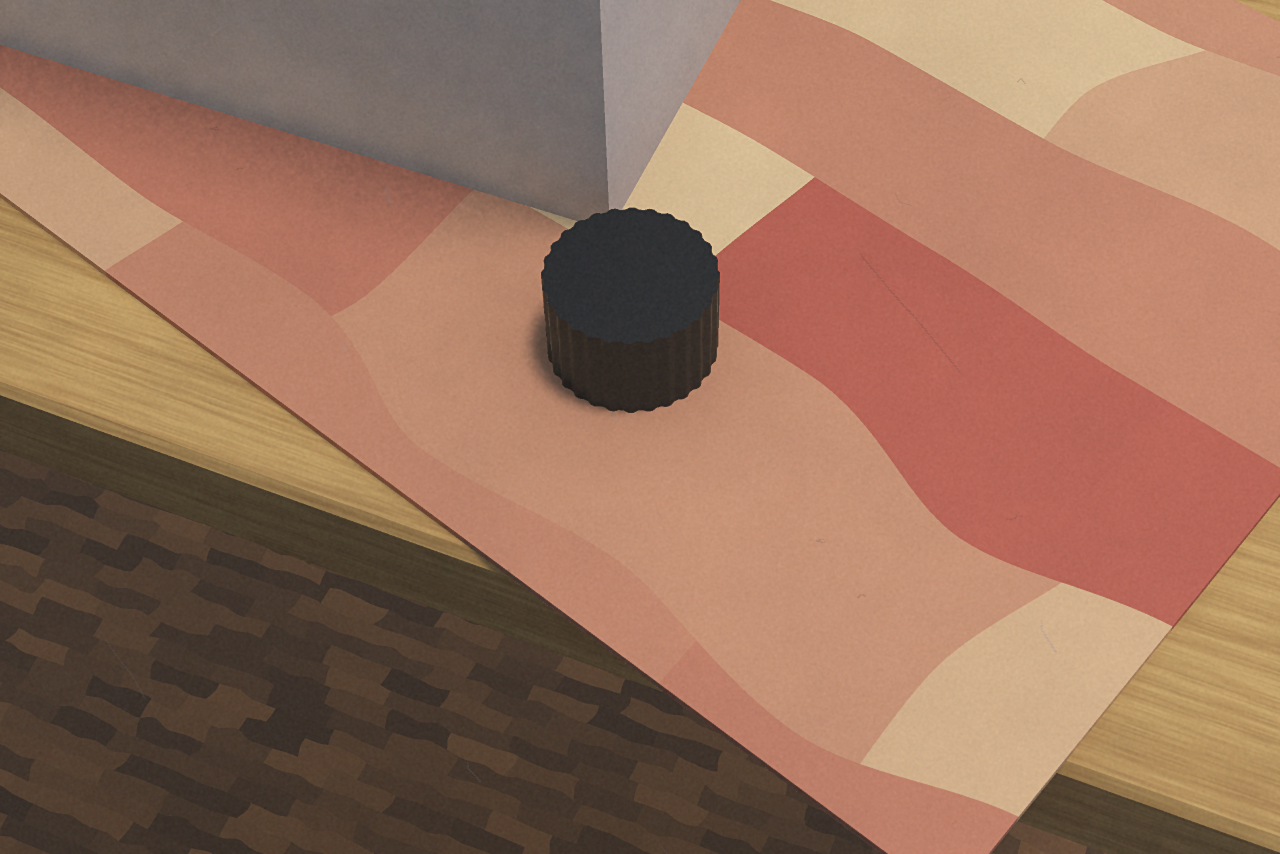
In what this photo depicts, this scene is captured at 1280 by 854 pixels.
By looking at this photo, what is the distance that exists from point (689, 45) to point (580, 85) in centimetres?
5.5

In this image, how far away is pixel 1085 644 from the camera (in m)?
0.386

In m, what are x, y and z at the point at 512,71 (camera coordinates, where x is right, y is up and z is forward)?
(-0.026, 0.073, 0.422)

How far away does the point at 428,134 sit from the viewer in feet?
1.473

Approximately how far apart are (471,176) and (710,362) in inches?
2.92

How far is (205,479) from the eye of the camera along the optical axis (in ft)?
1.387

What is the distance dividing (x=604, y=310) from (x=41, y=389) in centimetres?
12.2

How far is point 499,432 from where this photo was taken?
1.371 feet

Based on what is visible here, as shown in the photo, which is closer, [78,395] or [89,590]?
[78,395]

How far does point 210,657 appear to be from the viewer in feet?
4.357

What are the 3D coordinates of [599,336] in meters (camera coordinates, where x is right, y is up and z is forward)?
(-0.008, 0.018, 0.403)

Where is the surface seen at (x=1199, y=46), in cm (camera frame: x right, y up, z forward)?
(13.2, 9.0, 48.1)

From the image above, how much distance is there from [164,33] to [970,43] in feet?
0.612

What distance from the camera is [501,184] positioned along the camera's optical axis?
45.2 centimetres

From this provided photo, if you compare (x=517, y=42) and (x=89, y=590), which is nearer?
(x=517, y=42)

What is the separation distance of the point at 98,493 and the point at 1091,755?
1.127 meters

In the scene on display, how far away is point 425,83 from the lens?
0.436m

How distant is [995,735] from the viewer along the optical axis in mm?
375

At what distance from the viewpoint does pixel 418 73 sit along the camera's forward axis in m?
0.434

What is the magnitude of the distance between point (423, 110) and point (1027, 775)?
0.191m
